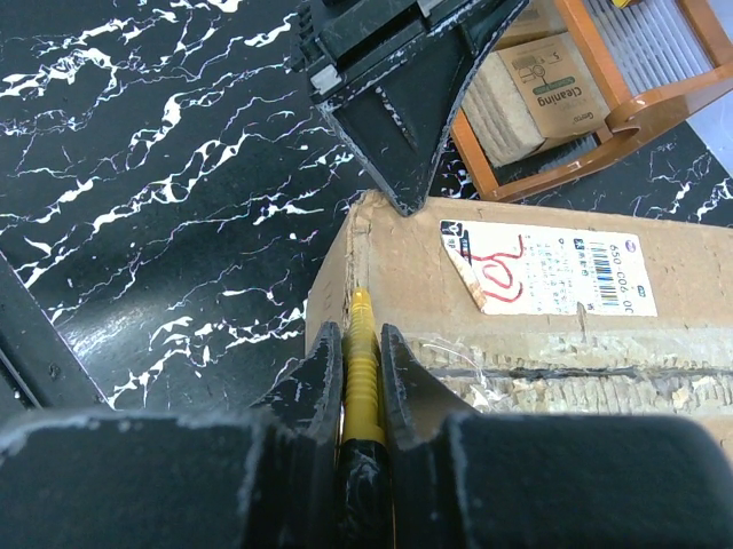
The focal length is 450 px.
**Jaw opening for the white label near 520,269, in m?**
Width-wise, the white label near 520,269 comes in at 0.048 m.

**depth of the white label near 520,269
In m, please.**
From where the picture was taken, the white label near 520,269 is about 0.235 m away.

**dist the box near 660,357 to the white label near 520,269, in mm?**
The vector from the box near 660,357 to the white label near 520,269 has a length of 94 mm.

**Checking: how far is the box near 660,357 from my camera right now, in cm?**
The z-distance from the camera to the box near 660,357 is 24.4 cm.

